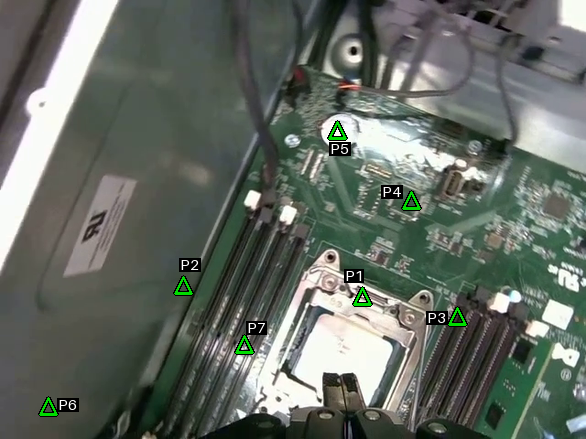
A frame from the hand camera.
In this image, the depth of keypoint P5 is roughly 20.0 centimeters.
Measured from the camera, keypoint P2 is 19.6 centimeters away.
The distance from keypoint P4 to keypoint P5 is 5.6 centimeters.
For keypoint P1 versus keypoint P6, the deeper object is keypoint P1.
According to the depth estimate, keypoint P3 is 19.1 centimeters from the camera.
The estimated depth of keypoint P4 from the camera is 20.0 centimeters.
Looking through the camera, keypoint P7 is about 20.4 centimeters away.
